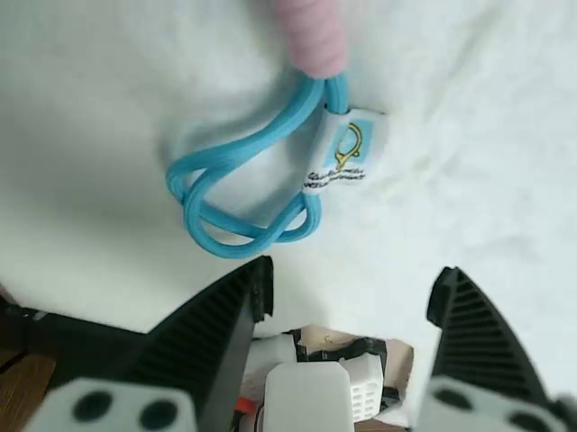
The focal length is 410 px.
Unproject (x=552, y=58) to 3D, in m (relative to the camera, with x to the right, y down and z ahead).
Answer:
(0.082, -0.051, 0.131)

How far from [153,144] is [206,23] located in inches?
2.02

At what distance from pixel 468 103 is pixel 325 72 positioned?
0.177ft

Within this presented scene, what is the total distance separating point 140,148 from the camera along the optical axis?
0.155 meters

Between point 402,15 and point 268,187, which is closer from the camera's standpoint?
point 402,15

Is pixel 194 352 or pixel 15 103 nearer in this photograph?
pixel 194 352

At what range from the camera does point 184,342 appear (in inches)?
3.83

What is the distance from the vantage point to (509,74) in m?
0.135

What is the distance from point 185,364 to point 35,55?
0.359ft

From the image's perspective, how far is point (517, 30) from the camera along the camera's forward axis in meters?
0.125

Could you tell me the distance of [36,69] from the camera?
133 millimetres

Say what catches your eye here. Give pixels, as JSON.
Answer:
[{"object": "white tag", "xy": [347, 153]}]

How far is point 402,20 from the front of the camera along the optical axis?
123 mm

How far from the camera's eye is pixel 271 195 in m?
0.172

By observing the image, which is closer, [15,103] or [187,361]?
[187,361]

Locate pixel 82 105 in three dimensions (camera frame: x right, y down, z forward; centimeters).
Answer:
(-7.5, -3.9, 14.2)

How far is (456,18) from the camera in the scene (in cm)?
12.2

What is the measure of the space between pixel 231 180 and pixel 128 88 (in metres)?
0.050
